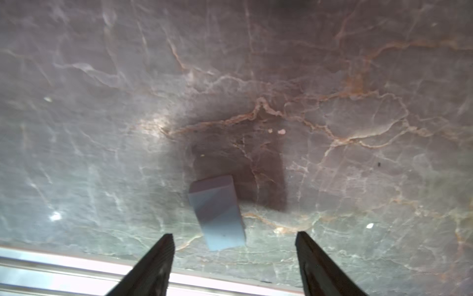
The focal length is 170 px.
Query: Which way is the blue-grey rectangular rubber eraser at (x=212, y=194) from the fingertips, left or right, and how far? Measure in centimetres. Use a full sentence.
Result: Seen from the wrist camera, the blue-grey rectangular rubber eraser is offset from the fingertips by 1.2 cm left.
Query: How much distance separates the camera from the blue-grey rectangular rubber eraser? Measure in centimetres. Use a full sentence.
Result: Relative to the camera, the blue-grey rectangular rubber eraser sits at a depth of 9.0 cm.
Query: My hand camera: how far up or down to the blue-grey rectangular rubber eraser from my aim? Measure in centimetres. Use a full sentence.
Result: In the end effector frame, the vertical misalignment between the approach axis and the blue-grey rectangular rubber eraser is 2.6 cm up.
